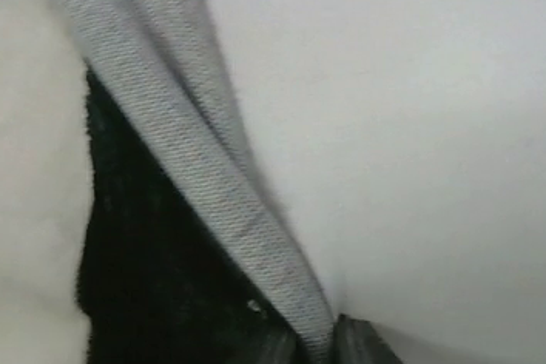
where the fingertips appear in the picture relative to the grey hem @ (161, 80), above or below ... below
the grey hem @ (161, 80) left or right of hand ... left
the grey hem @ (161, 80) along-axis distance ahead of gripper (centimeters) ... 3.9
